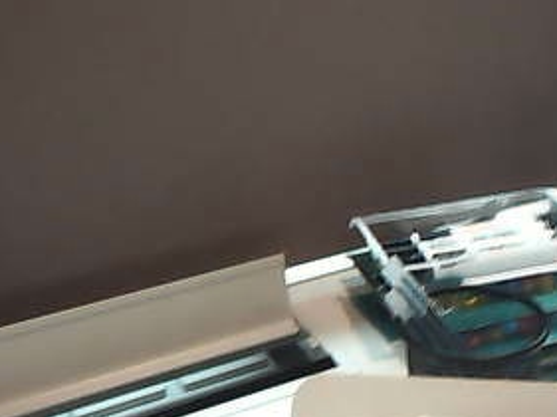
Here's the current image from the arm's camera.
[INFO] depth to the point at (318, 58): 0.725 m
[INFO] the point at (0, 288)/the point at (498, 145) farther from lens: the point at (498, 145)
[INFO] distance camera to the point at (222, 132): 0.717 m
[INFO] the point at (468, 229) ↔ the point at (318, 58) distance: 0.183 m
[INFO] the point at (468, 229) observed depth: 0.707 m
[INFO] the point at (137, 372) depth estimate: 0.705 m
